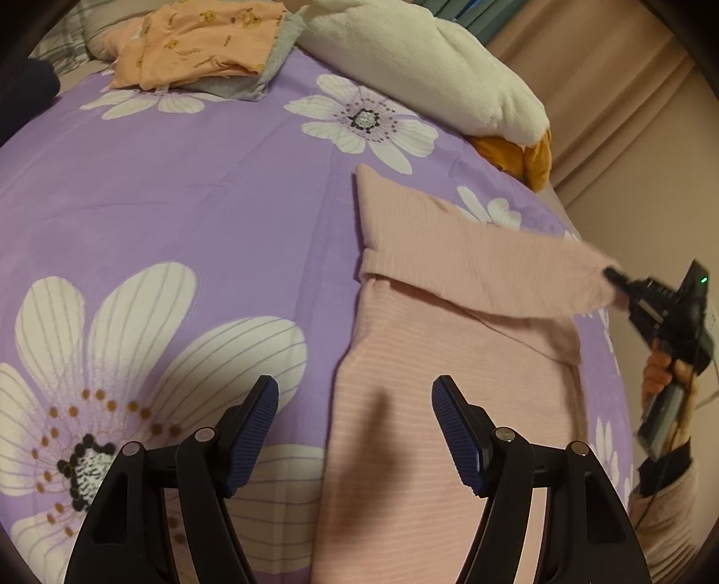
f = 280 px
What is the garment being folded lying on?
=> It is lying on a bed with a floral sheet.
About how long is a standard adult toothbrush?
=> About 19 cm
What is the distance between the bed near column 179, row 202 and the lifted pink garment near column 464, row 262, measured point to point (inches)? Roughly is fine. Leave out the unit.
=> 11
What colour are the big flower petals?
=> White
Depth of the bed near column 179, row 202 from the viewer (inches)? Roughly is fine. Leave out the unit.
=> 7
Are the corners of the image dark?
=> Yes, the corners are darkened by the wide-angle lens's rounded view.
